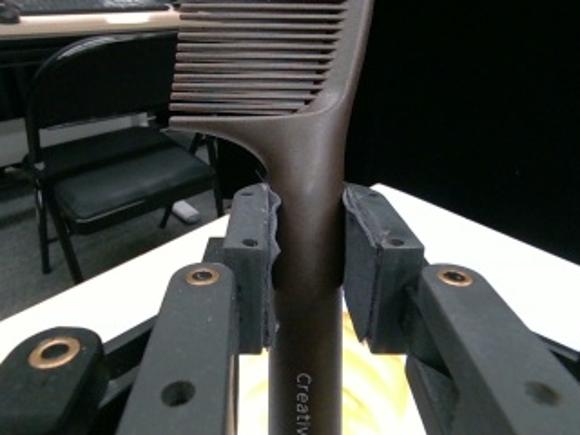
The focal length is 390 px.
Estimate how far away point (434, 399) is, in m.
0.068
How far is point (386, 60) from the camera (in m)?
1.121
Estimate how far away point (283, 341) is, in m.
0.102
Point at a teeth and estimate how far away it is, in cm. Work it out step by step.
Pixel: (256, 48)
Edges: (176, 59), (333, 57)
Apparent size = √((333 − 176)² + (59 − 57)²) = 157 px
Actual size ≈ 4.1 cm
Distance from the camera = focal length × actual size ÷ apparent size = 390 × 4.1 ÷ 157 = 10.2 cm
